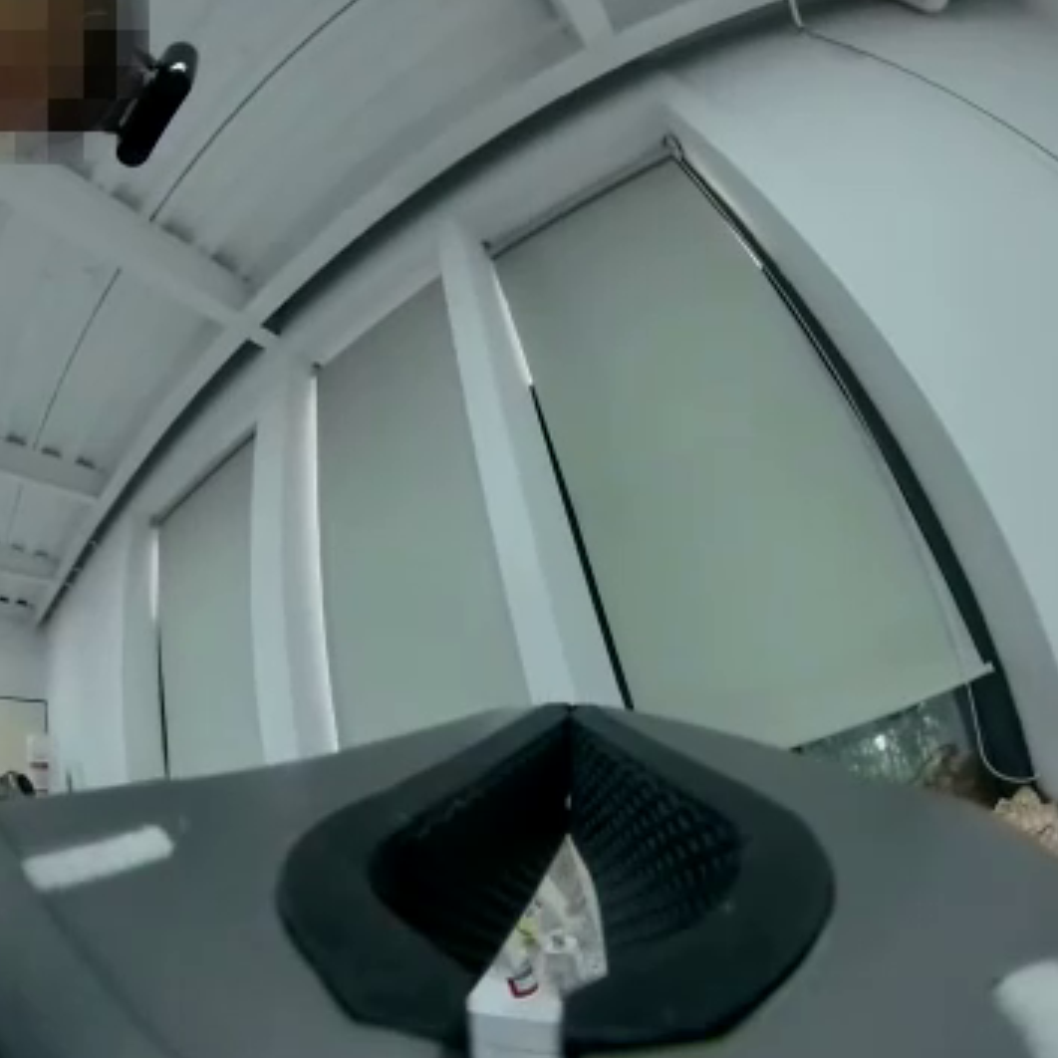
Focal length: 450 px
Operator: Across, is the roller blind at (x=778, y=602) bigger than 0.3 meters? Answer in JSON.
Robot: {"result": true}
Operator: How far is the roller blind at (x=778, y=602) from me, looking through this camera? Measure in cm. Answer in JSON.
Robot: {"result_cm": 87.1}
